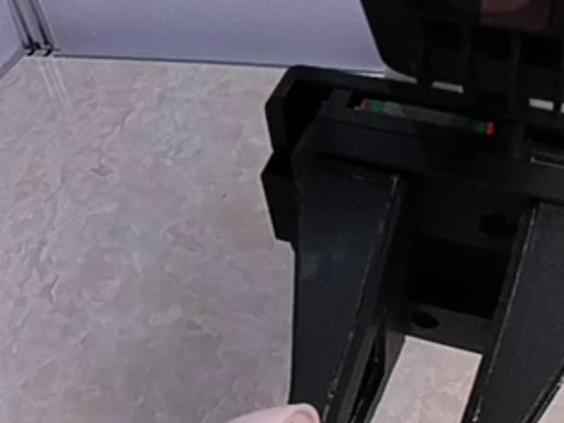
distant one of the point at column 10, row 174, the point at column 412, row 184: the point at column 10, row 174
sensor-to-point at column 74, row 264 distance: 513mm
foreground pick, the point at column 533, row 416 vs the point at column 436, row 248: the point at column 533, row 416
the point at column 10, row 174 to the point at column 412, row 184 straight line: 568mm
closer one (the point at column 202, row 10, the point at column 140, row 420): the point at column 140, row 420
